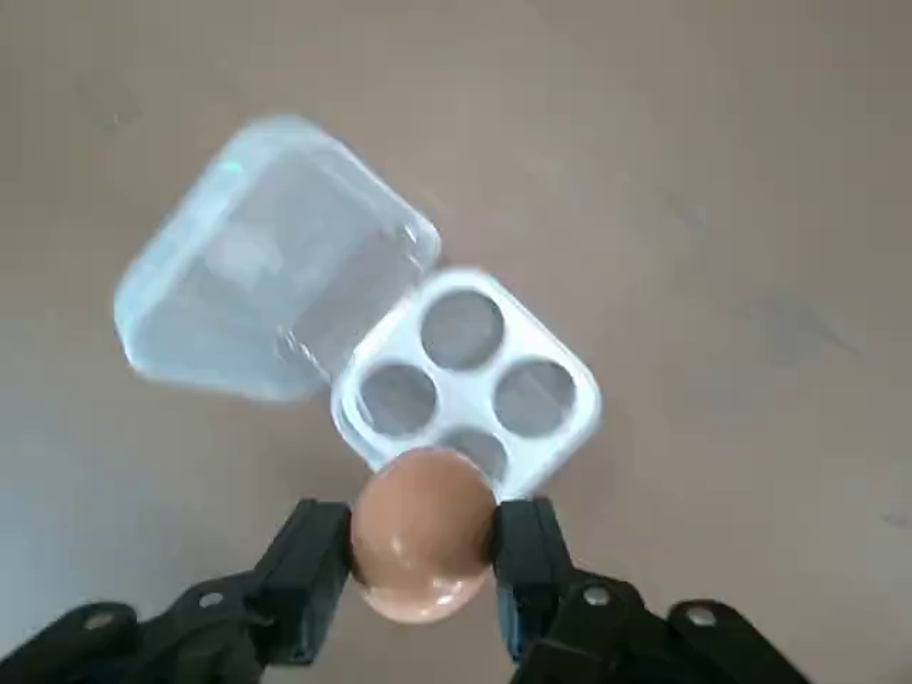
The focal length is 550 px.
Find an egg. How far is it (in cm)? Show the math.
Position in the image: (421, 549)
Edges: (423, 449), (423, 622)
Size in the image = 622 - 449 = 173 px
True size ≈ 4.1 cm
Distance from the camera = focal length × true size / size in the image = 550 × 4.1 / 173 = 13.0 cm
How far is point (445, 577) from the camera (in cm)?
12.8
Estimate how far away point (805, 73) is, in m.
0.260
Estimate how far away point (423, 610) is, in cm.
12.9
